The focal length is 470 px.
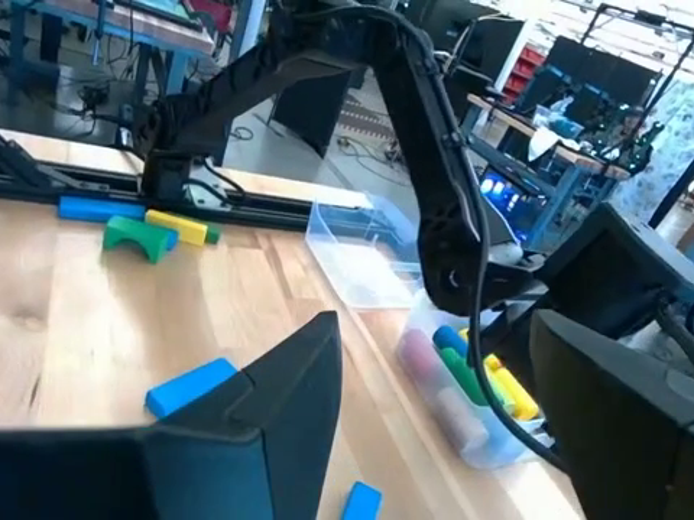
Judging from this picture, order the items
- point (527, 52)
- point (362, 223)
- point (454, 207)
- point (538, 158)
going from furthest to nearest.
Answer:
1. point (527, 52)
2. point (538, 158)
3. point (362, 223)
4. point (454, 207)

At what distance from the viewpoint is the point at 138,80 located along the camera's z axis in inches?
99.15

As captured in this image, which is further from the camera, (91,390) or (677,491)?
(91,390)

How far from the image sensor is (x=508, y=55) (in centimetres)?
402.2

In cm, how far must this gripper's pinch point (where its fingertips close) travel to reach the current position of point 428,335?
48.5

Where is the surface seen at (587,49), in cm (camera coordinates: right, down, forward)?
(203.3, -177.8, 376.5)

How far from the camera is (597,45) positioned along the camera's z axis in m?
3.934

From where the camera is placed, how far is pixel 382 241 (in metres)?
0.802

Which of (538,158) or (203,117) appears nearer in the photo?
(203,117)

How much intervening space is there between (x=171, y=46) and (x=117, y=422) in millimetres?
1651

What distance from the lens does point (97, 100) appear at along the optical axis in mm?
2570

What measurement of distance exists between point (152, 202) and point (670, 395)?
0.647m

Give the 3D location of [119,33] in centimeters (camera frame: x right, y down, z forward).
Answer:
(-76.8, -76.7, 164.1)

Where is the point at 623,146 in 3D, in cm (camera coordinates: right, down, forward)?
(217.1, -89.1, 348.3)

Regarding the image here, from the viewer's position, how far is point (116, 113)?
2.541 meters

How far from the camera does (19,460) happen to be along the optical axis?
0.119 feet

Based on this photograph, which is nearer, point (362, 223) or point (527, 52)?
point (362, 223)

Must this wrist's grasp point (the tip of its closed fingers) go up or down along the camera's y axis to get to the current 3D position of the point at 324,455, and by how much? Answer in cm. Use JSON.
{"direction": "down", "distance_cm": 2.1}

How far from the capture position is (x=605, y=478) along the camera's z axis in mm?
71

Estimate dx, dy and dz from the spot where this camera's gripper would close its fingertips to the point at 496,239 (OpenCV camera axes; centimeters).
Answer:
(9.0, -3.3, 22.7)

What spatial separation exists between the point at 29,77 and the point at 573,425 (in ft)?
10.302

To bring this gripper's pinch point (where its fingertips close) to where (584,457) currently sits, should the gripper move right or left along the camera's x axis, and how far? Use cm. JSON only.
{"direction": "right", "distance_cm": 2.1}

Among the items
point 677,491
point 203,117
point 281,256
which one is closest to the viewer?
point 677,491

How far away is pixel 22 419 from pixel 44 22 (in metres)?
3.077

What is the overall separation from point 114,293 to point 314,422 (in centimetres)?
47.1

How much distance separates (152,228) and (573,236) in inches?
18.24

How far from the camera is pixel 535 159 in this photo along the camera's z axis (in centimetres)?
337.7
